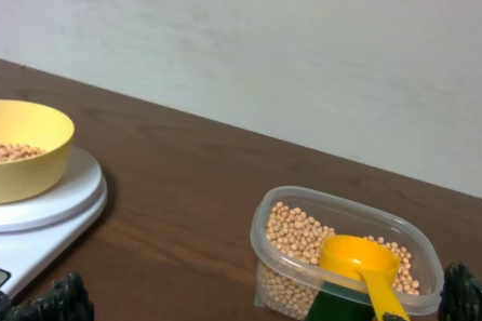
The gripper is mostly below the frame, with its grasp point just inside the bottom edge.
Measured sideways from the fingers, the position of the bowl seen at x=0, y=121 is 0.25 m left.
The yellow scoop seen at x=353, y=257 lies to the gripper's right.
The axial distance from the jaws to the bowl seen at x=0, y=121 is 0.26 m.
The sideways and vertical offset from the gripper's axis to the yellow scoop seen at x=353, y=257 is 0.08 m right and 0.11 m down.
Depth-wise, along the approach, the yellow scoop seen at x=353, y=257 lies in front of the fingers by 0.18 m.
